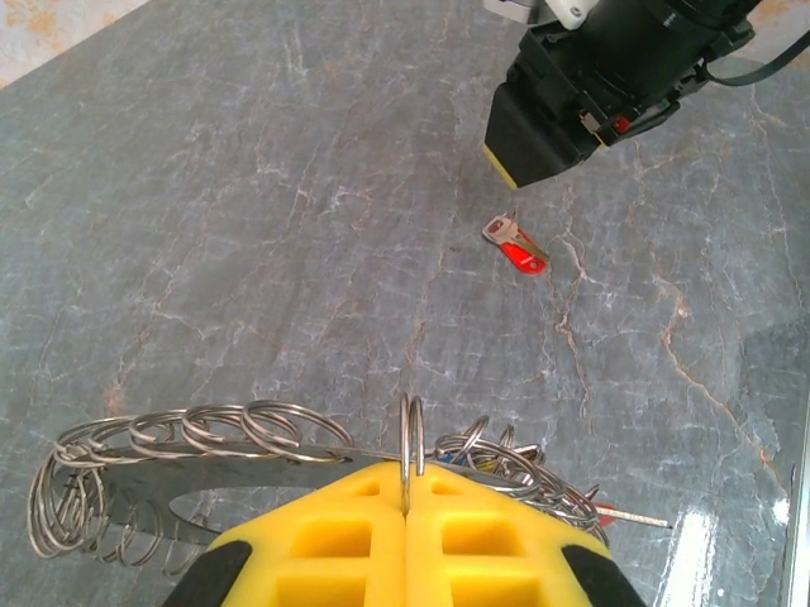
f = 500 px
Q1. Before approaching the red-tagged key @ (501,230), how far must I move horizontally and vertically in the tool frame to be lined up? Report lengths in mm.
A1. It's 69 millimetres right and 37 millimetres down in the gripper's frame.

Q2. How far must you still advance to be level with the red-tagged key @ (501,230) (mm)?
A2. 280 millimetres.

